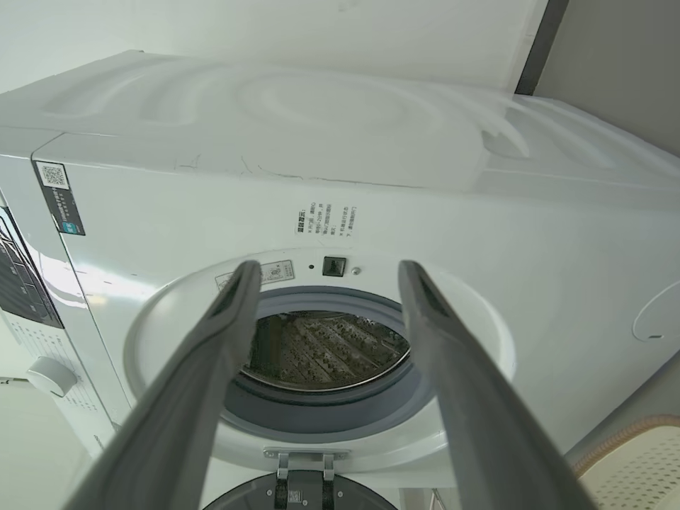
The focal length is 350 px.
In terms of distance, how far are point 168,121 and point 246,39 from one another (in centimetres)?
49.4

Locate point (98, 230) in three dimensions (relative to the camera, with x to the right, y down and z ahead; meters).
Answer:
(-0.205, -0.021, 0.282)

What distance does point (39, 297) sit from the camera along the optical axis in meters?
0.33

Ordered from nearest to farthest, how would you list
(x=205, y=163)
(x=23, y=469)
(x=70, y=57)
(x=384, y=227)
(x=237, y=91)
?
(x=205, y=163)
(x=384, y=227)
(x=237, y=91)
(x=70, y=57)
(x=23, y=469)

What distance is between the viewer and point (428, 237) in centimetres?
30.4

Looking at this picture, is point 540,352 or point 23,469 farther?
point 23,469

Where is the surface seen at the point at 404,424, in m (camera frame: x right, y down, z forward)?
(0.100, 0.266, 0.547)

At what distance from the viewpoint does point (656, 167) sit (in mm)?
423

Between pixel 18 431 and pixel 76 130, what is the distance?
156.2 cm

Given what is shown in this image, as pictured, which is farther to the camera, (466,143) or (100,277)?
(466,143)

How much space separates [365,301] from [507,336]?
168mm

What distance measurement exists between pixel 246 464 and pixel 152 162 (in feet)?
1.75

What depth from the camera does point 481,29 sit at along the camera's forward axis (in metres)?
0.72

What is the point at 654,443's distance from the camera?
37.1 cm

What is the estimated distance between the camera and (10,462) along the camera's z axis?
1.15 m

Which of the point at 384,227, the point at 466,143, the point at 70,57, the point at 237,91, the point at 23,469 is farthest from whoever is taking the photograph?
the point at 23,469

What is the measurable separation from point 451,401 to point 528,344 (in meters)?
0.39

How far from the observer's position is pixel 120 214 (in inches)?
10.80

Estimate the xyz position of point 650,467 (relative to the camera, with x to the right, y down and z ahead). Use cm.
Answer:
(37.5, 25.6, 41.2)

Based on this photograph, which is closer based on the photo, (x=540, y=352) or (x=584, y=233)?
(x=584, y=233)

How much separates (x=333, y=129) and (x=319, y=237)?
0.469 ft

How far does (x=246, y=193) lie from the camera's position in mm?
269

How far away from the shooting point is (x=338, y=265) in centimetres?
34.3
